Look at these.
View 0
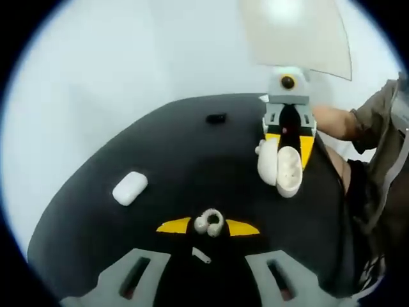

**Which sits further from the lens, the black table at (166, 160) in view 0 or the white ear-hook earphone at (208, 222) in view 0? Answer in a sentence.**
Between the black table at (166, 160) in view 0 and the white ear-hook earphone at (208, 222) in view 0, the one that lies farther from the camera is the black table.

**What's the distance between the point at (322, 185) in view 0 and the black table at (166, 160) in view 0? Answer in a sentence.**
The segment joining the point at (322, 185) in view 0 and the black table at (166, 160) in view 0 has a length of 253 mm.

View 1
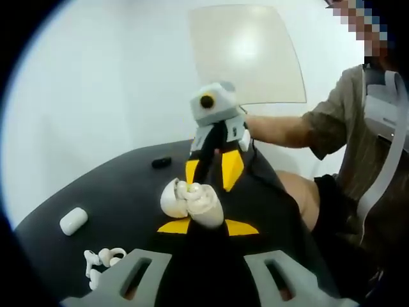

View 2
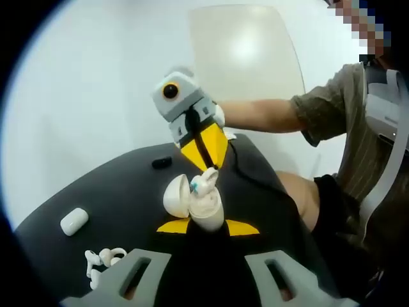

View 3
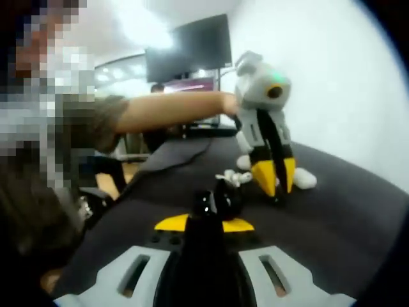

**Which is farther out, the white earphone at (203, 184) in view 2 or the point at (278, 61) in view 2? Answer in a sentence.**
Of the white earphone at (203, 184) in view 2 and the point at (278, 61) in view 2, the one farther from the camera is the point at (278, 61) in view 2.

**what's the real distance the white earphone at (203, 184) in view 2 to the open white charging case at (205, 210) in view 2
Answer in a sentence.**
The distance of the white earphone at (203, 184) in view 2 from the open white charging case at (205, 210) in view 2 is about 22 mm.

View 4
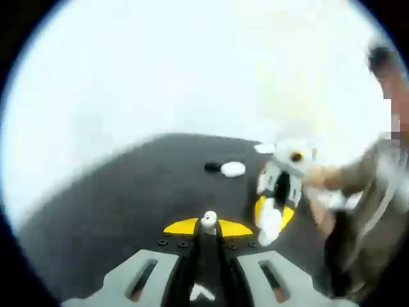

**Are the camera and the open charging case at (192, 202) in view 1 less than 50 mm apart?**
no

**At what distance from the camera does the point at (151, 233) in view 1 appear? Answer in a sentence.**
Along the camera's viewing axis, the point at (151, 233) in view 1 is 119 mm out.

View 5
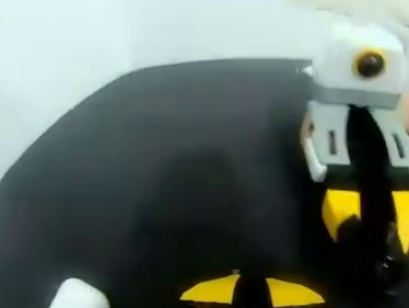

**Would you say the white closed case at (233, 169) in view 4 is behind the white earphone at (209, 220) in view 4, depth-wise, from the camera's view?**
yes

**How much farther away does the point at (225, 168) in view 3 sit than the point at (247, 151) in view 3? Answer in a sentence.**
From the camera, the point at (225, 168) in view 3 is more distant than the point at (247, 151) in view 3 by 106 mm.

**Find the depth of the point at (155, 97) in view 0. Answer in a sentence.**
In camera coordinates, the point at (155, 97) in view 0 has a depth of 678 mm.

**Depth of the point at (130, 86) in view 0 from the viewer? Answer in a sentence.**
Seen from the camera, the point at (130, 86) in view 0 lies at a depth of 508 mm.

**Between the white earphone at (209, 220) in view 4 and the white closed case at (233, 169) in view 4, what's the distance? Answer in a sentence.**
Measured in 3D, the distance from the white earphone at (209, 220) in view 4 to the white closed case at (233, 169) in view 4 is 219 mm.

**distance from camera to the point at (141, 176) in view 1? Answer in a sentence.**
Seen from the camera, the point at (141, 176) in view 1 lies at a depth of 287 mm.

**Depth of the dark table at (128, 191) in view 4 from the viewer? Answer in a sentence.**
The camera sees the dark table at (128, 191) in view 4 at a depth of 264 mm.

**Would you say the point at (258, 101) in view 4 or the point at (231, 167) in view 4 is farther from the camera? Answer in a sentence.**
Of the point at (258, 101) in view 4 and the point at (231, 167) in view 4, the camera is farther from the point at (258, 101) in view 4.

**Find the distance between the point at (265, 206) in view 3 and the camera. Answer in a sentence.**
The point at (265, 206) in view 3 appears at a camera distance of 149 mm.

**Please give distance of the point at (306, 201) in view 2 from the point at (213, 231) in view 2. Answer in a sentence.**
The real-world distance between the point at (306, 201) in view 2 and the point at (213, 231) in view 2 is approximately 244 mm.

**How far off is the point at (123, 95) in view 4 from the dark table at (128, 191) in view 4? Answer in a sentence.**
In the real scene, the dark table at (128, 191) in view 4 and the point at (123, 95) in view 4 are separated by 464 mm, point to point.

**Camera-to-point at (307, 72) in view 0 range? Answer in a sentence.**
The point at (307, 72) in view 0 sits 153 mm from the camera.

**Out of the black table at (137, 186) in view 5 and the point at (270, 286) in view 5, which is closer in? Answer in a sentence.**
Between the black table at (137, 186) in view 5 and the point at (270, 286) in view 5, the one closer to the camera is the point at (270, 286) in view 5.

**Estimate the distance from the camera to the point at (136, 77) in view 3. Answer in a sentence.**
The point at (136, 77) in view 3 is at a depth of 2169 mm.

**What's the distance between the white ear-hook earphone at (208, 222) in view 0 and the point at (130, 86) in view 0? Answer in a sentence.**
Measured point to point, the white ear-hook earphone at (208, 222) in view 0 and the point at (130, 86) in view 0 are 688 mm apart.

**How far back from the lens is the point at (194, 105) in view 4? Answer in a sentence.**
The depth of the point at (194, 105) in view 4 is 764 mm.

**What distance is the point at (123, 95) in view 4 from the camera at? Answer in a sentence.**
The camera is separated from the point at (123, 95) in view 4 by 475 mm.

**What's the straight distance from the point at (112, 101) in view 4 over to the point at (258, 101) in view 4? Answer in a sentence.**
In the real scene, the point at (112, 101) in view 4 and the point at (258, 101) in view 4 are separated by 702 mm, point to point.

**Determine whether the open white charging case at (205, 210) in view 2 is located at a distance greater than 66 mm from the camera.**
yes

